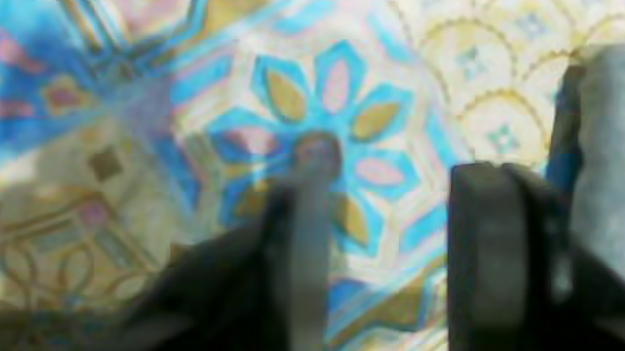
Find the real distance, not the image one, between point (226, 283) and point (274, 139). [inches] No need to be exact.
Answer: 5 inches
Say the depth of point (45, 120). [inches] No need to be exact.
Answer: 8 inches
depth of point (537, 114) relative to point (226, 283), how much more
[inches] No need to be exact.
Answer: 5 inches
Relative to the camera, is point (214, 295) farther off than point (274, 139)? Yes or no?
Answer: no
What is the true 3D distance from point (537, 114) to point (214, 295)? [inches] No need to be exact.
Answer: 7 inches
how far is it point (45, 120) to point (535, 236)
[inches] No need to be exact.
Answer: 6 inches
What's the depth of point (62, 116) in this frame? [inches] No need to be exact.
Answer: 8 inches
